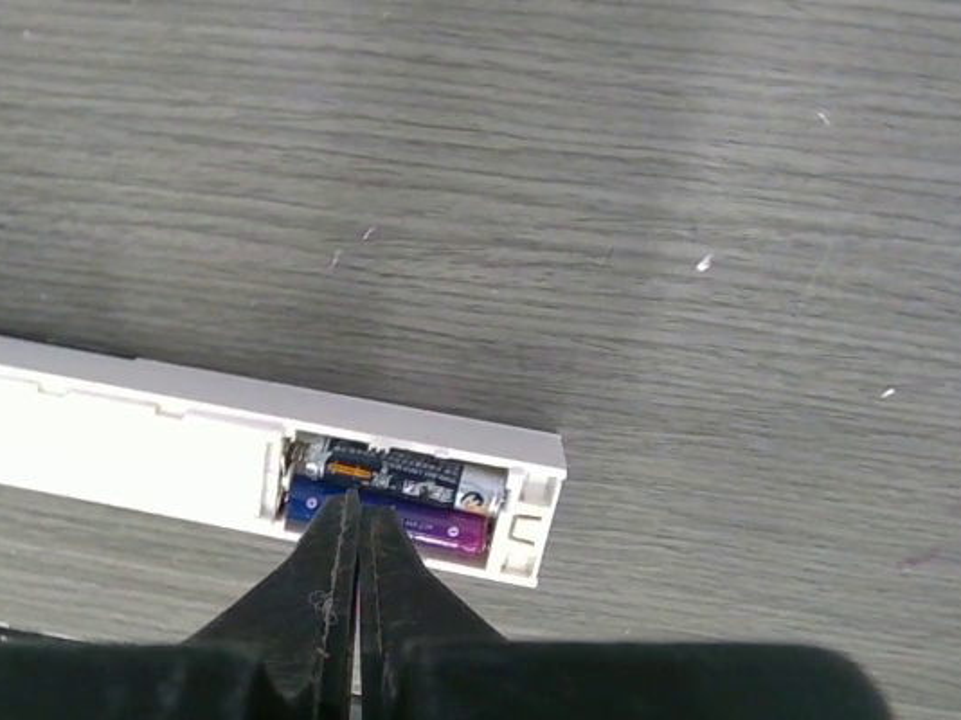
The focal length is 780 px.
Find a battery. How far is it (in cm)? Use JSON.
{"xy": [434, 481], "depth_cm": 16.3}
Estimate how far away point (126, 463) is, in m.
0.169
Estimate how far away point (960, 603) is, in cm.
18.2
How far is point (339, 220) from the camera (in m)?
0.167
